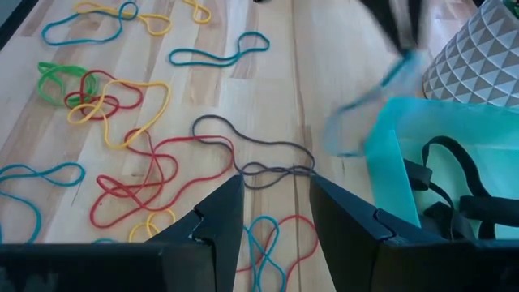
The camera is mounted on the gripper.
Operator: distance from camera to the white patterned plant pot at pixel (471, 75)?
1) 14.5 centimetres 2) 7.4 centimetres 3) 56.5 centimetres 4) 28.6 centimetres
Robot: 4)
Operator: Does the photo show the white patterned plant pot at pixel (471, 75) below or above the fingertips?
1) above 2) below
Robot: 1)
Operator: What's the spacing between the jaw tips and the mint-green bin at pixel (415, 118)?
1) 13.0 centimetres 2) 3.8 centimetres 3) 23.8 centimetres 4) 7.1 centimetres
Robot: 3)
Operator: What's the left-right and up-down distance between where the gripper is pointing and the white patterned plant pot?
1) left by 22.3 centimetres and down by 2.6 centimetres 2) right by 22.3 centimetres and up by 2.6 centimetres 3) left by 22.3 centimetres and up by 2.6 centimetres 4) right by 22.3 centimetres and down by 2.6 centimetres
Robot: 2)
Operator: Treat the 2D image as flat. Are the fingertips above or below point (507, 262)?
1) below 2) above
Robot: 2)
